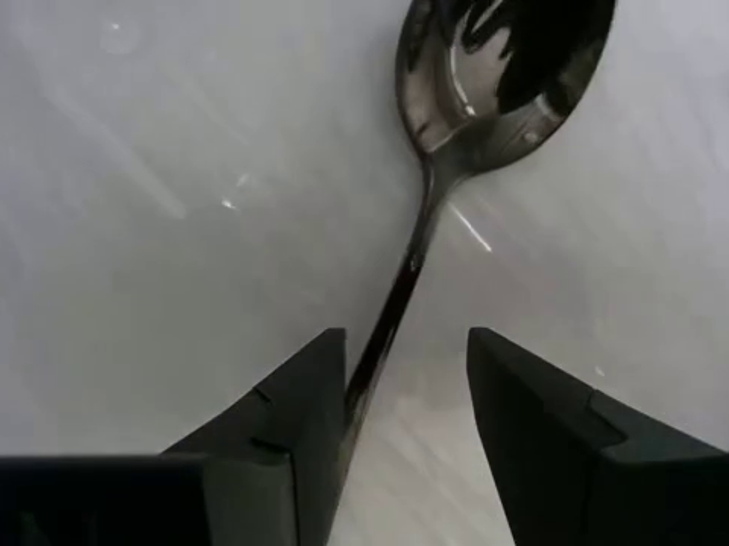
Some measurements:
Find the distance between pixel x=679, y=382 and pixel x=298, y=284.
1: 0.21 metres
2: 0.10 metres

2

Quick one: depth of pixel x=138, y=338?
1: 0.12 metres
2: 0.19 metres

1

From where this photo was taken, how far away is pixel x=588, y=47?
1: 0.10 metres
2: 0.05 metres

1

